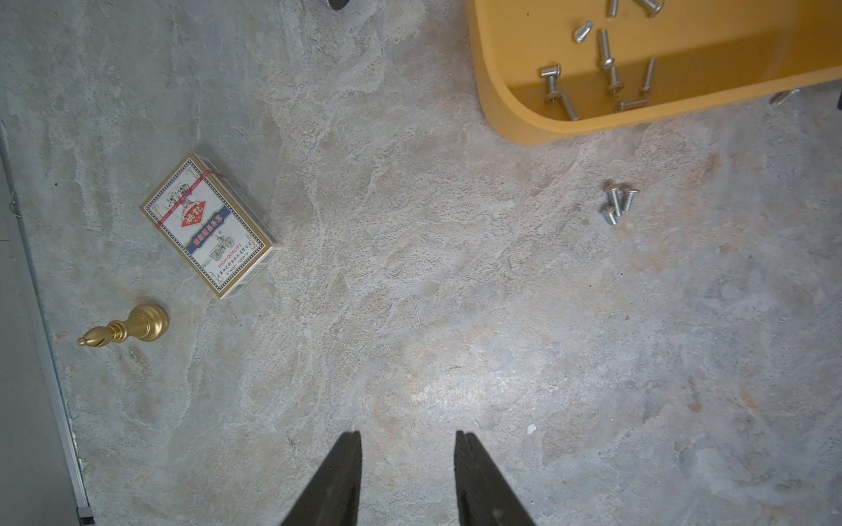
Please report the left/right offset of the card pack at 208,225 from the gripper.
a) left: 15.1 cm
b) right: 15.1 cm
a
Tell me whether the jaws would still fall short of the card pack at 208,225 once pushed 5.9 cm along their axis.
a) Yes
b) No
a
